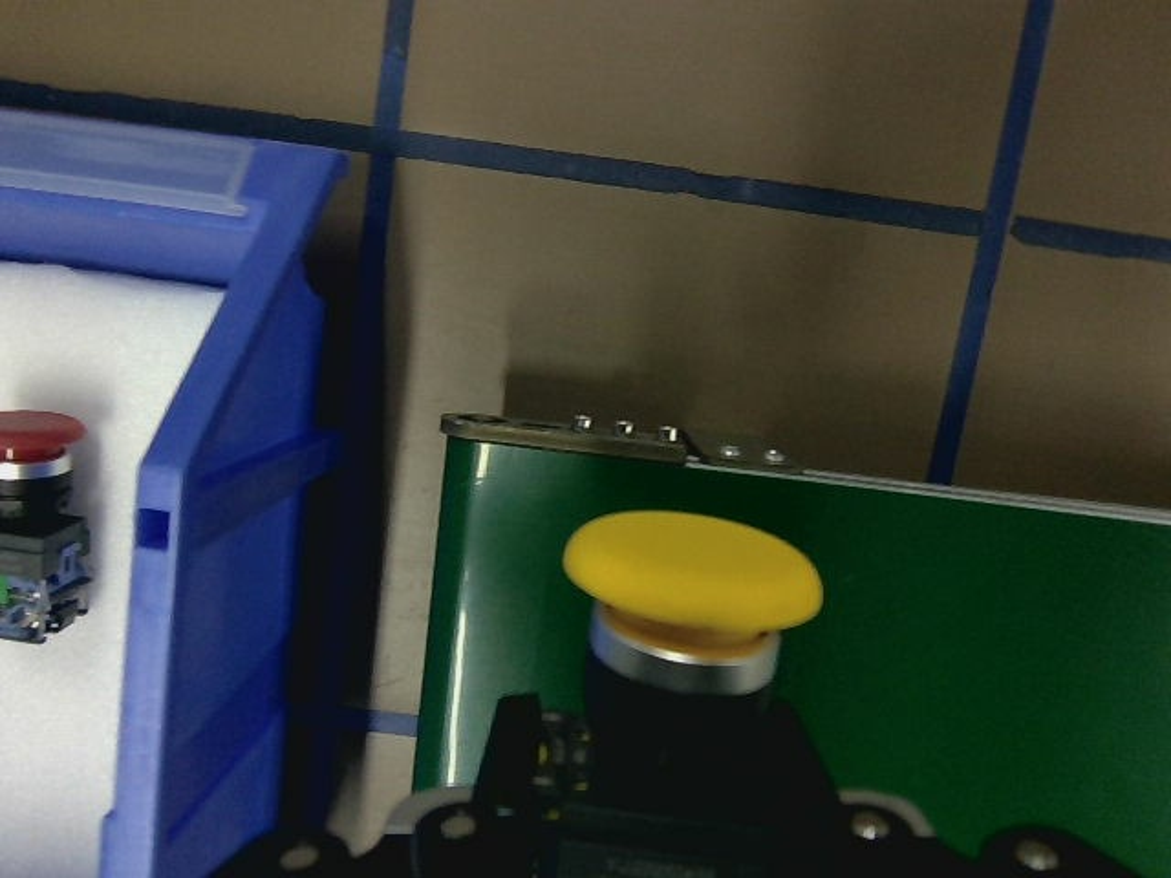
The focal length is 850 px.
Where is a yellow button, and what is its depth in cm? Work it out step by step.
Location: (672, 567)
Edge pixels: (564, 552), (819, 589)
Apparent span = √((819 - 564)² + (589 - 552)²) = 258 px
Physical span ≈ 4.2 cm
Distance = focal length · physical span / apparent span = 850 · 4.2 / 258 = 13.8 cm
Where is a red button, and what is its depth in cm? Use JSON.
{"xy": [33, 438], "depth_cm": 29.2}
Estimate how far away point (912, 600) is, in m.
0.28
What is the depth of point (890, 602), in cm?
28.1
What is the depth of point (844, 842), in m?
0.11
